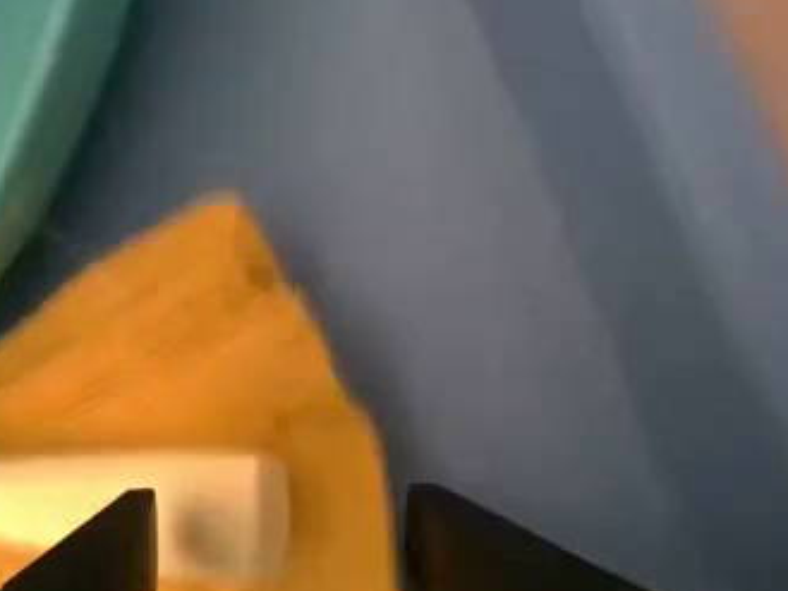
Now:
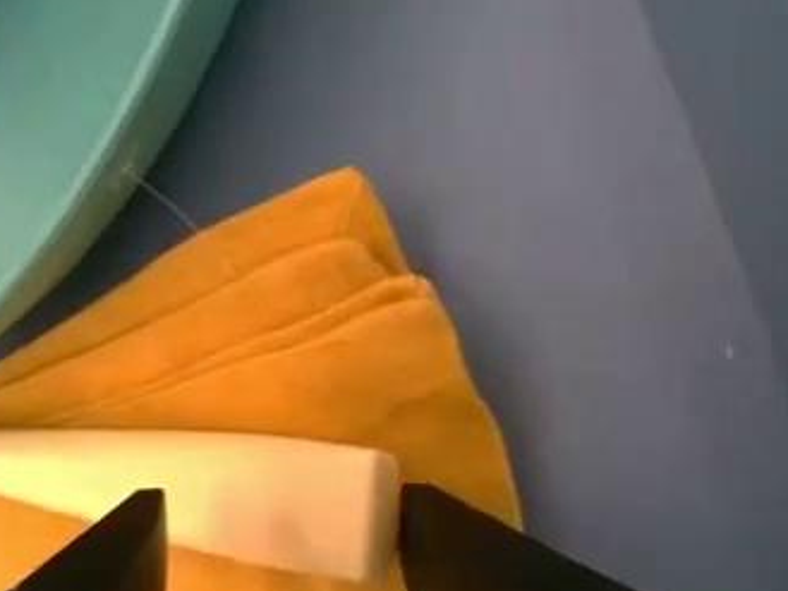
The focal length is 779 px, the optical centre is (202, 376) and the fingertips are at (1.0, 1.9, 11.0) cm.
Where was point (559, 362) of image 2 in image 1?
[426, 366]
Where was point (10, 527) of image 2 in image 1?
out of view
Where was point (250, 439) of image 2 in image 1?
[157, 456]
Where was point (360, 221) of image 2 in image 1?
[239, 241]
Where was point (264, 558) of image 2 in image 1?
[176, 570]
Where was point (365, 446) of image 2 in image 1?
[256, 455]
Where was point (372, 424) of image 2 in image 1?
[261, 435]
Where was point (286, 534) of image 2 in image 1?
[193, 546]
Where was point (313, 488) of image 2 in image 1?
[213, 499]
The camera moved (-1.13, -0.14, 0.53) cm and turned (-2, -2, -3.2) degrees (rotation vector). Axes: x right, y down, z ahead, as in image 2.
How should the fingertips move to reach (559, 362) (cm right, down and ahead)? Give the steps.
Match in image 1: (426, 366)
Lens distortion: small
With the camera's turn undone = (426, 366) rotated by (2, 2, 3.2) degrees = (457, 352)
Disparity in x = 457 − 559 = -102 px
Pixels from centre = 457 − 202 = 255 px
Depth = (focal length × move right − pixels from centre × move ahead) / disparity = (779 × (-1.13) − 255 × 0.53) / (-102) = (-880.27 − 135.15) / (-102) = -1015.42 / (-102) = 10.0 cm
Right of the camera = (x − centre x) × depth / focal length = (559 − 202) × 10.0 / 779 = 4.6 cm
Down from the camera = (y − centre y) × depth / focal length = (362 − 376) × 10.0 / 779 = -0.2 cm
Offset = (right, down, depth) − fingertips = (4.6, -0.2, 10.0) − (1.0, 1.9, 11.0) = (3.6, -2.1, -1.0) cm
Is that point where the fingertips would close? no
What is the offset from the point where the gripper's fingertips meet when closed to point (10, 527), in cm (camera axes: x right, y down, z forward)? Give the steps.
Match in image 1: out of view, so can't triangulate
Depth by eye ≈ 15.8 cm
Right of the camera = (x − centre x) × depth / focal length = (10 − 202) × 15.8 / 779 = -3.9 cm
Down from the camera = (y − centre y) × depth / focal length = (527 − 376) × 15.8 / 779 = 3.1 cm
Offset = (right, down, depth) − fingertips = (-3.9, 3.1, 15.8) − (1.0, 1.9, 11.0) = (-4.9, 1.2, 4.8) cm
Is that point where the fingertips would close? no
